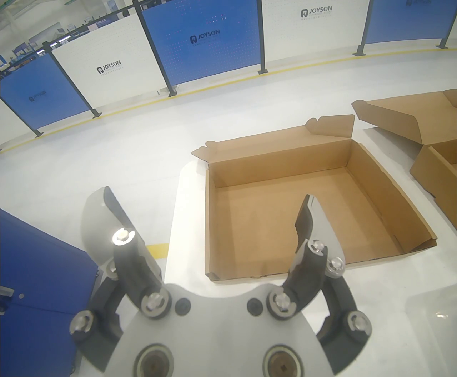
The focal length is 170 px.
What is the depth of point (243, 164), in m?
0.378
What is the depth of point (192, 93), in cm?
266.2
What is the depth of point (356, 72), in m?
2.080
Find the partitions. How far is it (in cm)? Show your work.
Pixel: (199, 42)
Edge pixels: (155, 47), (258, 20)
Span in pixels = √((258 - 155)² + (47 - 20)²) = 106 px
True span ≈ 144.3 cm
Distance from the camera = focal length × true span / span in pixels = 170 × 144.3 / 106 = 231.4 cm
